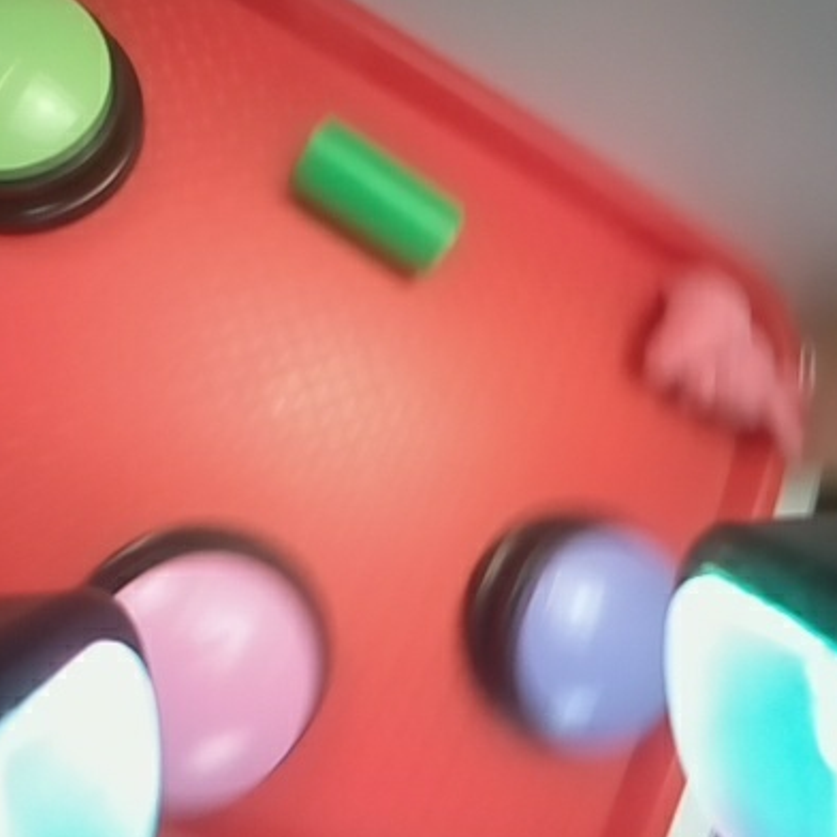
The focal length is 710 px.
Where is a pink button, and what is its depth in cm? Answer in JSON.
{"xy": [229, 633], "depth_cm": 21.0}
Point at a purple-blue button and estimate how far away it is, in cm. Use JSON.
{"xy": [571, 596], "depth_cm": 25.0}
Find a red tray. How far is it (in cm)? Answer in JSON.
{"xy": [186, 355], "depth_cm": 24.7}
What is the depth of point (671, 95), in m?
0.26
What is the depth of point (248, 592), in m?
0.21
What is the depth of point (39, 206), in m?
0.23
